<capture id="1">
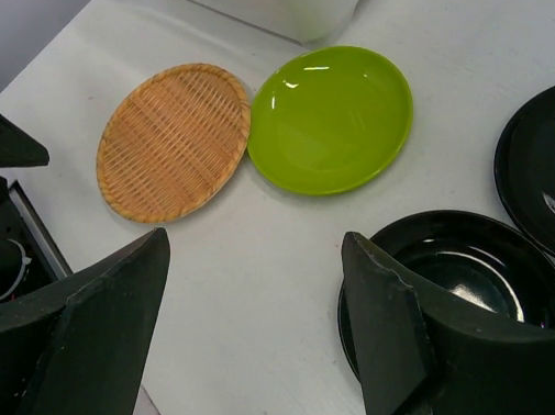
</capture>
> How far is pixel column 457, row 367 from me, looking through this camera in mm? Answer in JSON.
{"answer_mm": 64}
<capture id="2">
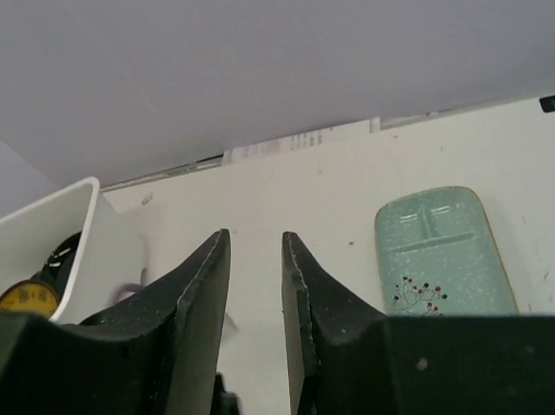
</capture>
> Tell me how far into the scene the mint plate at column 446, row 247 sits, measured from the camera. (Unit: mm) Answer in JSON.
{"answer_mm": 526}
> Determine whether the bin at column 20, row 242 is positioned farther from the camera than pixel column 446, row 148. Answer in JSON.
{"answer": true}
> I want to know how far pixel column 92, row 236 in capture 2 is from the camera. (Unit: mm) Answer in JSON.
{"answer_mm": 605}
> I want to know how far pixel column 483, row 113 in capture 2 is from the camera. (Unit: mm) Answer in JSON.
{"answer_mm": 647}
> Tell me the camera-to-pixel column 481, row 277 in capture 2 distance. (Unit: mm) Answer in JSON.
{"answer_mm": 486}
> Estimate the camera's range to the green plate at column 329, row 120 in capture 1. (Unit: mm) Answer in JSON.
{"answer_mm": 390}
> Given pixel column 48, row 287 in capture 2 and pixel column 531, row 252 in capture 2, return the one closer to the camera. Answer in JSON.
{"answer": "pixel column 531, row 252 in capture 2"}
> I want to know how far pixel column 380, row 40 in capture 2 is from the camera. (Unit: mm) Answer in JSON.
{"answer_mm": 639}
